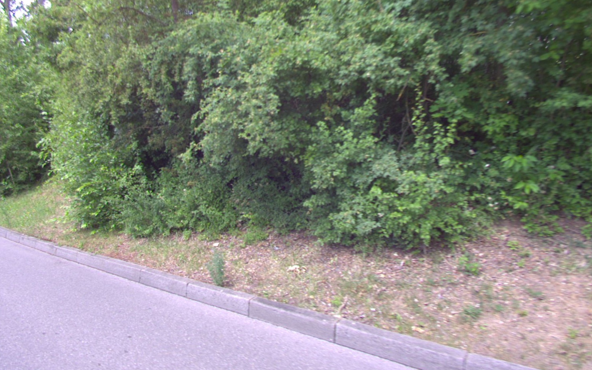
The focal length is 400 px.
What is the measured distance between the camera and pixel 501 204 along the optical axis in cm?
445

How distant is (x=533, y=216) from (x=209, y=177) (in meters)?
4.31

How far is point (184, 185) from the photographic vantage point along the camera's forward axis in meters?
7.17

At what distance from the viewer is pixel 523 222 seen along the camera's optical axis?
14.3 ft

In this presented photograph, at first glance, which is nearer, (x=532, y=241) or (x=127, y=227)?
(x=532, y=241)

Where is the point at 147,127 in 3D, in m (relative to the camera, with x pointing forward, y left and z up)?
(6.87, 2.68, 1.00)

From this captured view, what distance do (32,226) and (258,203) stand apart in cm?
636

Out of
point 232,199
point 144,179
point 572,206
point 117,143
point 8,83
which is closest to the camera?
point 572,206

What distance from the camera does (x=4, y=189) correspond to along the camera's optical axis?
1363 centimetres

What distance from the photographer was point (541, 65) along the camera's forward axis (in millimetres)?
4557

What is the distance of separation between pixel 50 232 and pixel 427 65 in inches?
315

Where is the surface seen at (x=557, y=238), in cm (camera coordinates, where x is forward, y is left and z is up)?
(404, -246, -49)

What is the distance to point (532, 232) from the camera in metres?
4.18

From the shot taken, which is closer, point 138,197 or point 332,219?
point 332,219

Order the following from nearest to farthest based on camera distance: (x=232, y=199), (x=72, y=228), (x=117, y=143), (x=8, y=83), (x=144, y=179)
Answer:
(x=232, y=199), (x=144, y=179), (x=117, y=143), (x=72, y=228), (x=8, y=83)

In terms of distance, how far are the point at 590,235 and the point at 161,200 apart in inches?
216

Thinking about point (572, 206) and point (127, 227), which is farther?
point (127, 227)

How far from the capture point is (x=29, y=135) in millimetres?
12943

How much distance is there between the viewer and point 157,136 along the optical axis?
6.83m

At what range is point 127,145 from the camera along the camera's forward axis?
7.14 metres

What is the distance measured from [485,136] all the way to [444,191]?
2214 mm

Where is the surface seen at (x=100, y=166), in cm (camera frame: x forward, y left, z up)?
(750, 386, 36)

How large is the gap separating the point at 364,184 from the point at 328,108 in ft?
3.25
